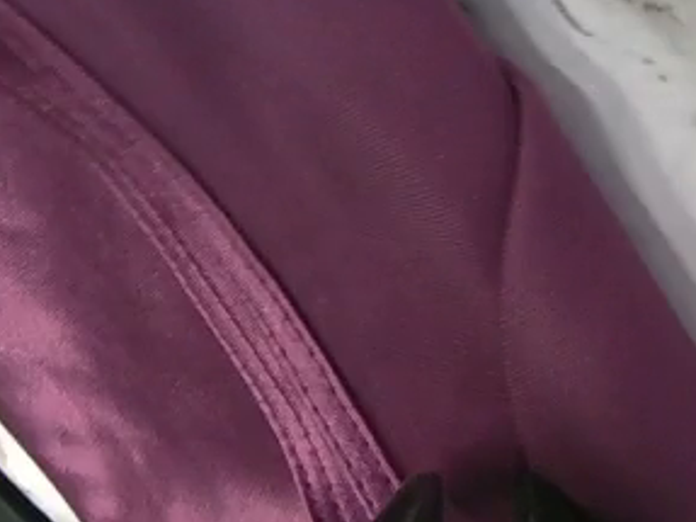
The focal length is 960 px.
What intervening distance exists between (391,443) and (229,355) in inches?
1.44

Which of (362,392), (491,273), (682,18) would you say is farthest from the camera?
(362,392)

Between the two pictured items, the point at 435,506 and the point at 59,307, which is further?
the point at 59,307

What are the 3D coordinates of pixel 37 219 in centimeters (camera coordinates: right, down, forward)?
(-5.7, -0.7, 19.3)

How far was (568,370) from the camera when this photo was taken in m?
0.120

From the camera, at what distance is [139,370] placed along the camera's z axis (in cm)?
19.7

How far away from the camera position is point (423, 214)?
5.16 inches

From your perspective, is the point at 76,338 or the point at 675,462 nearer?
the point at 675,462

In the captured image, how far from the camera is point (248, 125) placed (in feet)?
0.474

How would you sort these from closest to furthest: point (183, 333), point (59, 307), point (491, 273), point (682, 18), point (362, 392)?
1. point (682, 18)
2. point (491, 273)
3. point (362, 392)
4. point (183, 333)
5. point (59, 307)

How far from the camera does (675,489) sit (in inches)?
4.65

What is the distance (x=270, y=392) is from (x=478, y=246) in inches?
2.25

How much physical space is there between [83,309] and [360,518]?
71 millimetres

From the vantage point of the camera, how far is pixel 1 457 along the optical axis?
271mm

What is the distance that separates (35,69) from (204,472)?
0.084 meters

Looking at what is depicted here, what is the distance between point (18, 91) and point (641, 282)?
10.8 centimetres

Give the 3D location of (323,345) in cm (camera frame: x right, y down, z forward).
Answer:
(-0.4, 1.4, 15.5)

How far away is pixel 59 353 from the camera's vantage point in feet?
0.691

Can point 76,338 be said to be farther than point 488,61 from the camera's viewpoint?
Yes

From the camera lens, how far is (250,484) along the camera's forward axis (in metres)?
0.192

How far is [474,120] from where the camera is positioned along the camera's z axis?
0.121 m

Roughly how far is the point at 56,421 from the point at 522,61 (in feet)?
0.494

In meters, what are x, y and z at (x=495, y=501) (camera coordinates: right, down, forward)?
(0.023, 0.037, 0.143)
